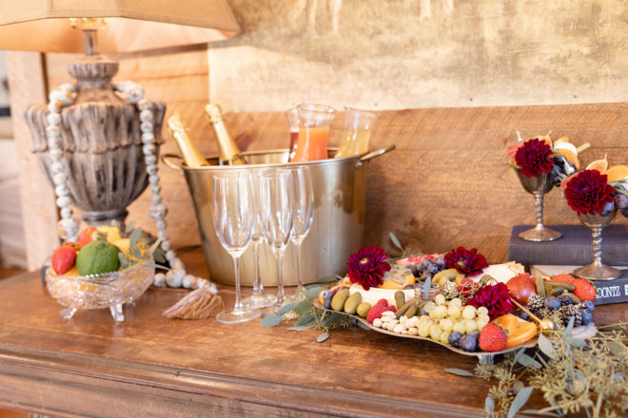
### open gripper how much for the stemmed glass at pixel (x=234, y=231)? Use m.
0.06

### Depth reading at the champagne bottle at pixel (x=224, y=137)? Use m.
1.84

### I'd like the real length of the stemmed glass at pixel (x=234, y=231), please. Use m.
0.24

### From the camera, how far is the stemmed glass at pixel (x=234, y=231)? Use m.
1.53

